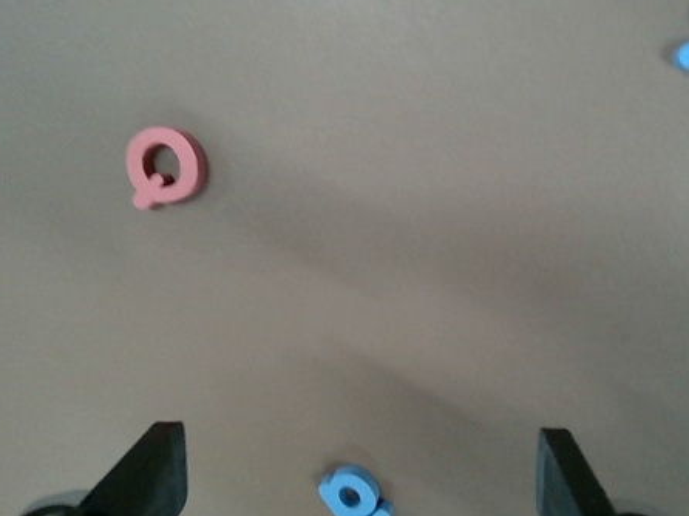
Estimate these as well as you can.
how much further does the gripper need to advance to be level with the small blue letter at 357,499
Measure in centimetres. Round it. 11
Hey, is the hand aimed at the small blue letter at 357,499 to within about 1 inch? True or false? false
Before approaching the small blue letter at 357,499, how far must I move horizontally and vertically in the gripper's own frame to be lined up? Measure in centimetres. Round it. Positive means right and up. (-1, -7)
